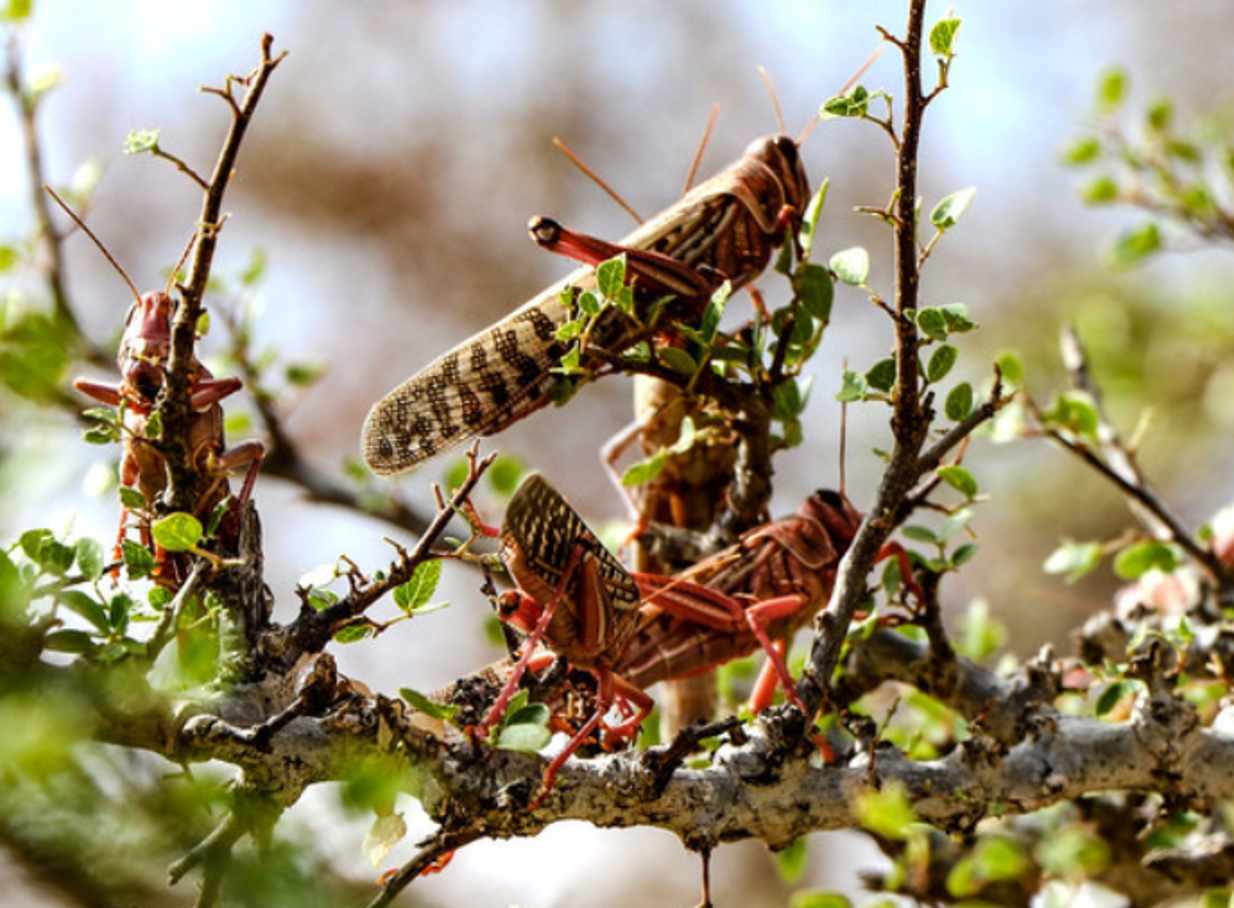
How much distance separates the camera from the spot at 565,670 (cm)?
Maybe 25.2 centimeters.
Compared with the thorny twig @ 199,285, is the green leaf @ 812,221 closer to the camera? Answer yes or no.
no
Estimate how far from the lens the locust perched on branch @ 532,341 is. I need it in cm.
Estimated at 28.6 centimeters.
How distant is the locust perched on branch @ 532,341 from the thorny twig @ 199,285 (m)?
It's about 0.072 meters.
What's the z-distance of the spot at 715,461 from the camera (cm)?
30.9 centimeters or so.
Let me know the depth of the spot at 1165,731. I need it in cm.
I'd say 28.8 centimeters.
